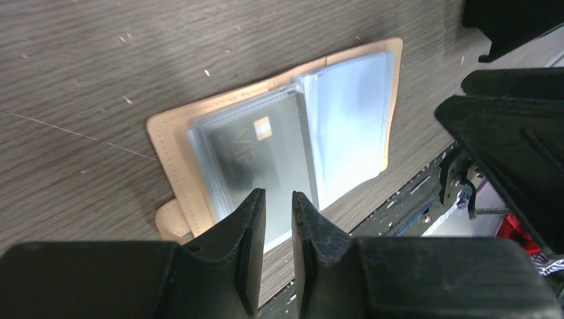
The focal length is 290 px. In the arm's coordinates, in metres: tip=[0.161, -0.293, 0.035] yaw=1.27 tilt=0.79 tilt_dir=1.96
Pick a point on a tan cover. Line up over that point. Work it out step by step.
Tan cover: at (169, 124)
Spot straight below the gripper: (263, 186)
Error right in the picture ≈ -0.043 m
Error up in the picture ≈ 0.041 m
Picture right, in the arm's axes = (cos(yaw), sin(yaw)) = (cos(1.27), sin(1.27)) = (0.296, 0.955)
Picture up, in the arm's axes = (-sin(yaw), cos(yaw)) = (-0.955, 0.296)
Move = error right * picture right + error up * picture up = -0.043 * (0.296, 0.955) + 0.041 * (-0.955, 0.296) = (-0.052, -0.029) m
Target = tip + move = (0.161, -0.293) + (-0.052, -0.029) = (0.109, -0.322) m
Distance to move = sqrt((-0.052)^2 + (-0.029)^2) = 0.060 m
Already lined up (within 0.02 m)? 0.060 >= 0.02, so no
